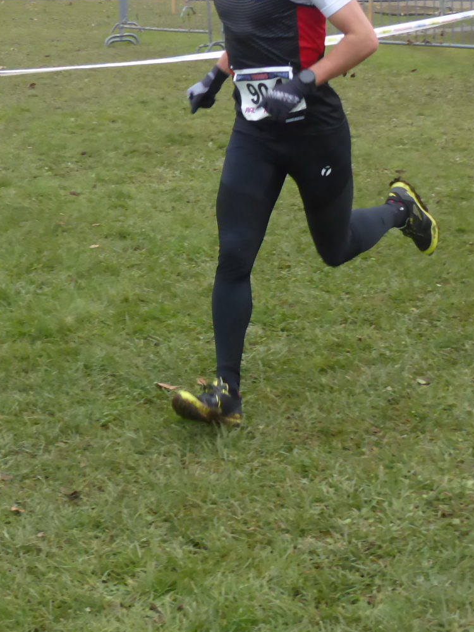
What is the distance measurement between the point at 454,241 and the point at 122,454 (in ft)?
11.0

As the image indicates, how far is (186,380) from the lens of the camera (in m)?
5.15

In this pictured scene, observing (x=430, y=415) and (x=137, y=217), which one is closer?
(x=430, y=415)

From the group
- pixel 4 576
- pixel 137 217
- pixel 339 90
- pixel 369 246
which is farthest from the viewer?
pixel 339 90

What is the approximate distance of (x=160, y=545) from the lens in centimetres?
374

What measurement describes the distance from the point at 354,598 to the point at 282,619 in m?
0.23

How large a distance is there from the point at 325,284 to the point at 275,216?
1.50 m

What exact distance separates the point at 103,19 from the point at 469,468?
21386mm

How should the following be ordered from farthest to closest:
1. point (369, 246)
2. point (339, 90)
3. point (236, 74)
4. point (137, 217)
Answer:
point (339, 90), point (137, 217), point (369, 246), point (236, 74)

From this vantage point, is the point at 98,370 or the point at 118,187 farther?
the point at 118,187

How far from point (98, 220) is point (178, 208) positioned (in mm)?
575

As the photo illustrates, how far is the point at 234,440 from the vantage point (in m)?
4.50

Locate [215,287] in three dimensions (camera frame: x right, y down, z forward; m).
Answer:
(-0.08, -0.11, 4.60)

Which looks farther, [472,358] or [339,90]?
[339,90]

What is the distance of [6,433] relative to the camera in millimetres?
4575

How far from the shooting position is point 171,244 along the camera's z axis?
23.4 feet

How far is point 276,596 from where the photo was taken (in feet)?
11.2

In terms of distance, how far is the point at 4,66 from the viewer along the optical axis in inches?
626

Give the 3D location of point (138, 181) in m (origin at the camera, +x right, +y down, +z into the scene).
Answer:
(-0.70, -0.97, 8.85)

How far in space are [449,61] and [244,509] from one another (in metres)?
13.3

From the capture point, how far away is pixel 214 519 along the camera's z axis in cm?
389

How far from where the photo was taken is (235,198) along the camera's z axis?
14.8 ft

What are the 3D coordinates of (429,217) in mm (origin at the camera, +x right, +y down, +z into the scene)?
(946, -486, 6075)
